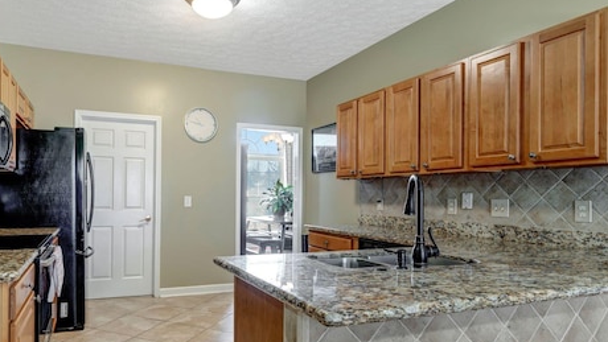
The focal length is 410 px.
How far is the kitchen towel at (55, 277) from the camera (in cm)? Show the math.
Edge pixels: (53, 246), (56, 298)
Physical size: about 34.2 cm
Apparent size = sqrt((56 - 53)^2 + (298 - 246)^2) = 52 px
Depth = focal length * physical size / apparent size = 410 * 34.2 / 52 = 269.7 cm
